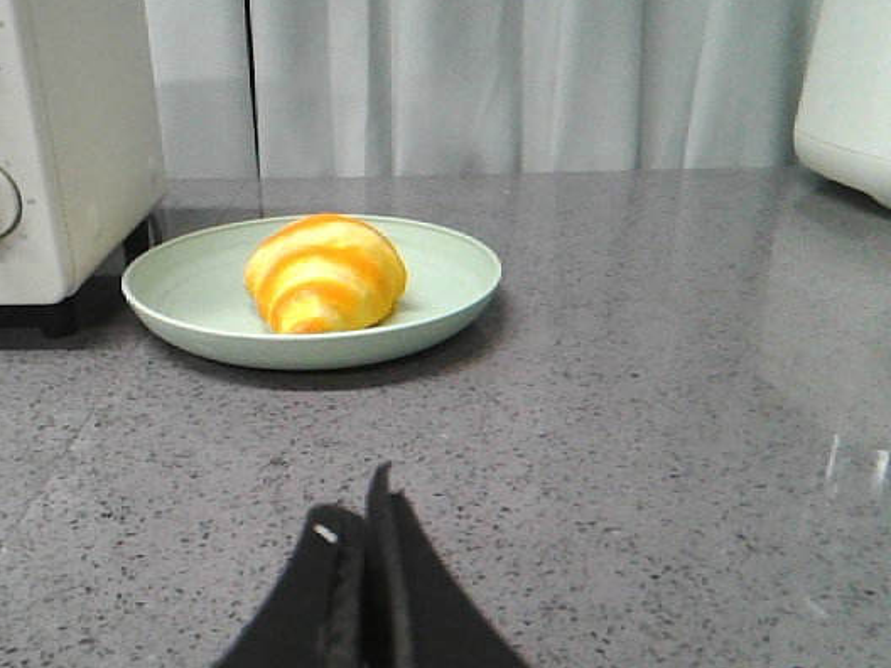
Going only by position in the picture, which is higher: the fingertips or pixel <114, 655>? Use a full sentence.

The fingertips are higher in the picture.

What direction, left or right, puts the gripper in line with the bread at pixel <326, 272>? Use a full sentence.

The side of the gripper that the bread at pixel <326, 272> is on is the left.

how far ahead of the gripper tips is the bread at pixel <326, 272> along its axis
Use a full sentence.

Along the gripper's pointing direction, the bread at pixel <326, 272> lies ahead of the fingertips by 11.0 in.

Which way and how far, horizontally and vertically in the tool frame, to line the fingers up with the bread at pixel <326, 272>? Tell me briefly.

It's 0.6 in left and 1.5 in down.

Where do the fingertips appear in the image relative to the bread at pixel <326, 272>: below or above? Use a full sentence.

The fingertips appear below the bread at pixel <326, 272> in the image.

